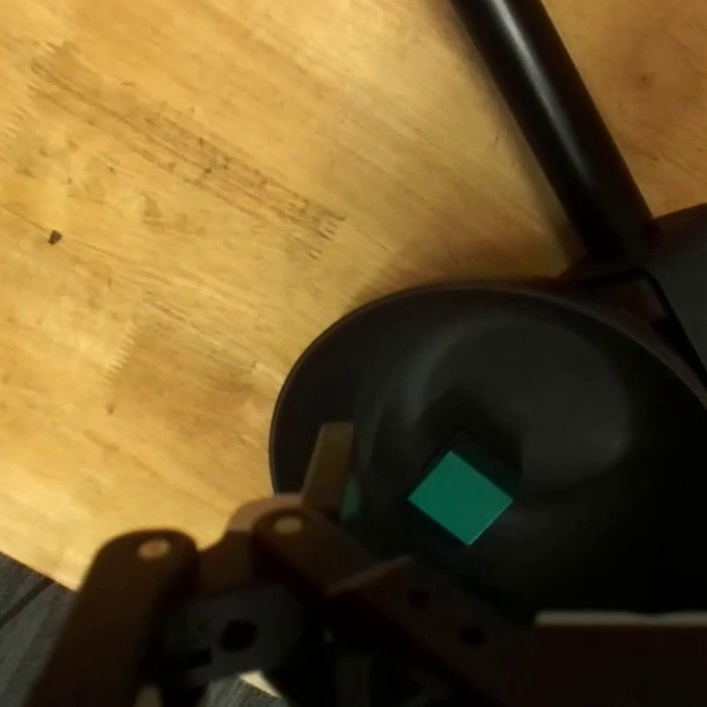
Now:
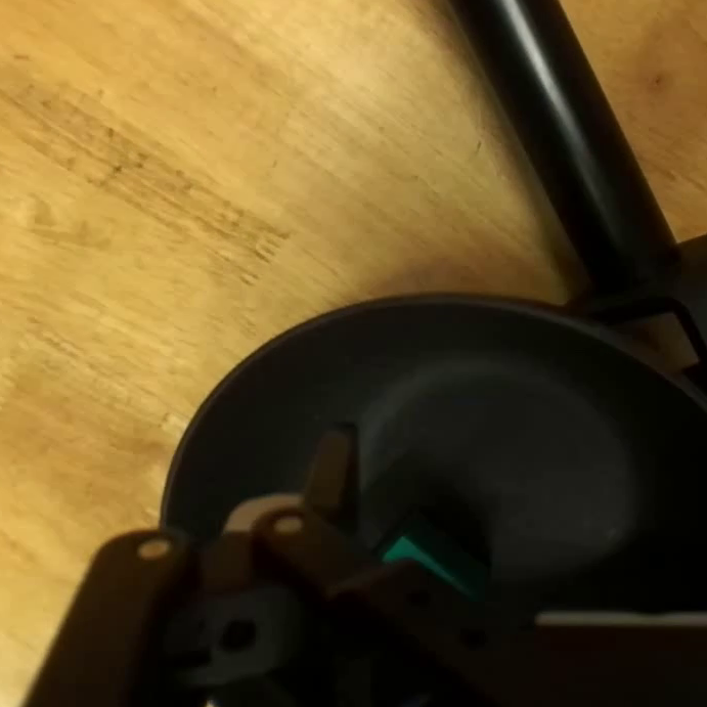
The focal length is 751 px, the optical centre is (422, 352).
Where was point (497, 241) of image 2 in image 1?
[513, 217]
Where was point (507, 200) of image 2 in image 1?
[521, 183]
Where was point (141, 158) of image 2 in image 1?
[226, 160]
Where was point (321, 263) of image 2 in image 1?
[372, 240]
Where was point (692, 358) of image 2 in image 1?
[660, 313]
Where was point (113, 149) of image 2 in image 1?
[203, 155]
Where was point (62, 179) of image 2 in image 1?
[165, 180]
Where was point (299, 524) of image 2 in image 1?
on the gripper
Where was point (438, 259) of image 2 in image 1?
[465, 233]
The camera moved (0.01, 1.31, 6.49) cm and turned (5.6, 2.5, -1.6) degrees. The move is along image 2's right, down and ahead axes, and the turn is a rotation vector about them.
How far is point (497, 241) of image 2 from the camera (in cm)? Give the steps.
Same point in image 1: (513, 217)
Lens distortion: small
Corrected for the turn = (513, 217) rotated by (-5.6, -2.5, 1.6) degrees = (482, 294)
Parallax in y = 294 − 241 = 53 px
Pixels from centre = 294 − 352 = -58 px
Depth = (focal length × move down − pixels from centre × move ahead) ÷ parallax = (751 × 1.31 − (-58) × 6.49) ÷ 53 = (983.81 − (-376.42)) ÷ 53 = 1360.23 ÷ 53 = 25.7 cm
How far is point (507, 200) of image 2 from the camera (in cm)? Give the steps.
Same point in image 1: (521, 183)
Lens distortion: small
Corrected for the turn = (521, 183) rotated by (-5.6, -2.5, 1.6) degrees = (490, 262)
Parallax in y = 262 − 200 = 62 px
Pixels from centre = 262 − 352 = -90 px
Depth = (focal length × move down − pixels from centre × move ahead) ÷ parallax = (751 × 1.31 − (-90) × 6.49) ÷ 62 = (983.81 − (-584.1)) ÷ 62 = 1567.91 ÷ 62 = 25.3 cm
